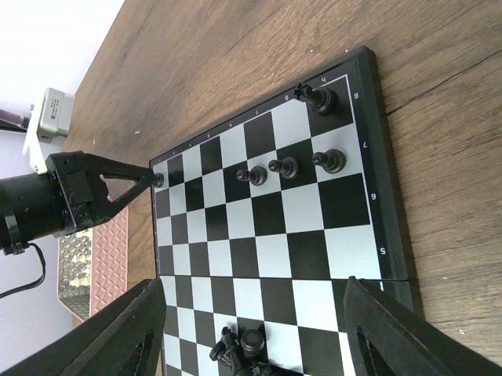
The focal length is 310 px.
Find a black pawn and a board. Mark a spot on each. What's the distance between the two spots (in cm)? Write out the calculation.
Black pawn: pixel (332, 160), depth ≈ 19.0 cm
Board: pixel (262, 258), depth ≈ 23.9 cm
Gap across the image ≈ 8.2 cm
Depth gap = 23.9 - 19.0 = 4.9 cm
Total distance = √(gap across the image² + depth gap²) = √(8.2² + 4.9²) = 9.6 cm
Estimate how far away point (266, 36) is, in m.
0.268
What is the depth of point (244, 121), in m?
0.259
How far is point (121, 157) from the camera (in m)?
0.479
